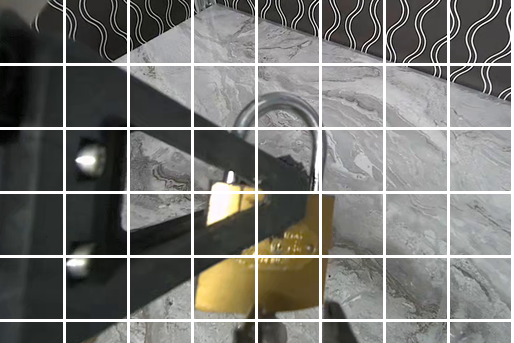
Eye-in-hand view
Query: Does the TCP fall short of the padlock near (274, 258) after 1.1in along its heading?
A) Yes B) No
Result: B) No
